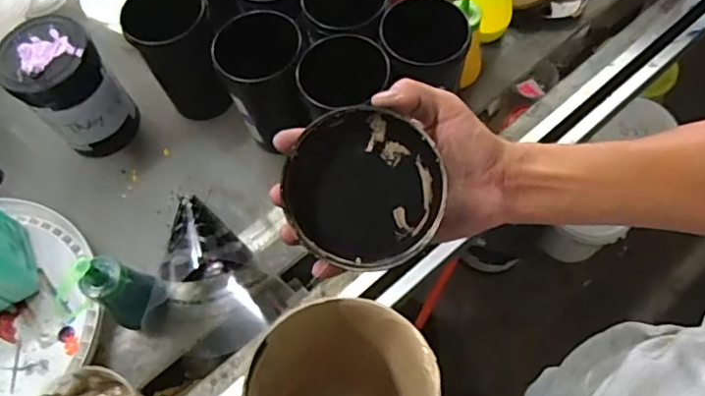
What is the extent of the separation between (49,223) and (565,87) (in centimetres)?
69.1

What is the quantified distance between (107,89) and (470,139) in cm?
50.1

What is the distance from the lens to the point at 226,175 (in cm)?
74.3

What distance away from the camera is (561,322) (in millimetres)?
1416

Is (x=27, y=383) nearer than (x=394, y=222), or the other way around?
(x=394, y=222)

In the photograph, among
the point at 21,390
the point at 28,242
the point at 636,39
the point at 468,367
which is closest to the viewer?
the point at 21,390

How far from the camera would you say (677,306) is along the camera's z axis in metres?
1.373

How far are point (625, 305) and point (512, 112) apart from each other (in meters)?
0.551

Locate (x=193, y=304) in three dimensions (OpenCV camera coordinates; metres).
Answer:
(-0.186, 0.124, 0.672)

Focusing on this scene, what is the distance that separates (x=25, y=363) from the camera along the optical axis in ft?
2.095

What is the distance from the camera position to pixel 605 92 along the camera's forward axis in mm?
716

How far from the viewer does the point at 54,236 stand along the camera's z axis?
706mm

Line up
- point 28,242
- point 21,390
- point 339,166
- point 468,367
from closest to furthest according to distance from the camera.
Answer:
point 339,166
point 21,390
point 28,242
point 468,367

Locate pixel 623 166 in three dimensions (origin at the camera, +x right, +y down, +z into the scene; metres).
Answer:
(0.192, -0.022, 0.397)

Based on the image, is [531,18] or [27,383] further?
[531,18]

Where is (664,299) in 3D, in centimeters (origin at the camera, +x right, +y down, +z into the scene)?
(75.9, 24.6, 137.0)

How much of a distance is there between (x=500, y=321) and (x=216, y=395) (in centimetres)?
95.8

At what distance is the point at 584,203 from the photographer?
0.403 meters

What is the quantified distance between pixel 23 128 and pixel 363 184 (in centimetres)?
60.5

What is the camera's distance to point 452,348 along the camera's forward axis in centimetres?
141.1

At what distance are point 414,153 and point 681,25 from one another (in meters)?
0.578

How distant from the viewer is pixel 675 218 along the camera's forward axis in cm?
39.9

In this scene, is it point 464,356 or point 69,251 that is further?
point 464,356
